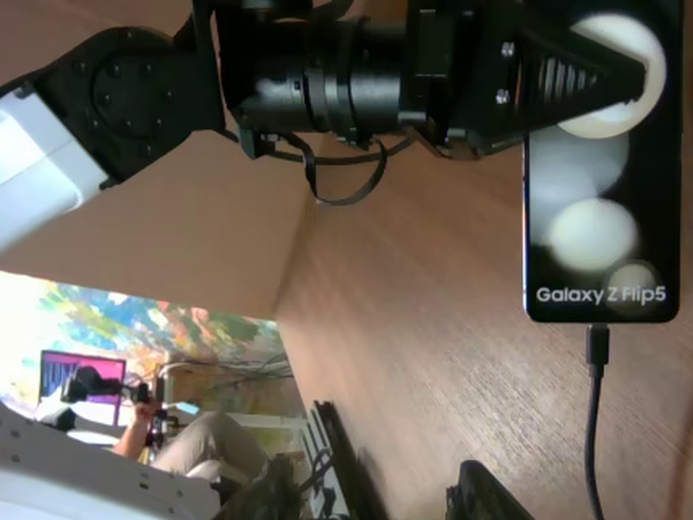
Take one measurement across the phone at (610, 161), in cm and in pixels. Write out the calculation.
Actual size ≈ 6.9 cm
Edge pixels: (525, 161), (679, 161)
Size in the image = 679 - 525 = 154 px
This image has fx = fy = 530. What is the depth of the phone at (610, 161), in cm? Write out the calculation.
Depth = focal length · actual size / size in the image = 530 · 6.9 / 154 = 23.7 cm
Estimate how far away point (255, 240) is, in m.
0.919
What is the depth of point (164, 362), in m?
2.651
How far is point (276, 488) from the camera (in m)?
0.080
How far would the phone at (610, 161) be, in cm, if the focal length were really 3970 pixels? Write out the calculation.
Depth = focal length · actual size / size in the image = 3970 · 6.9 / 154 = 177.9 cm
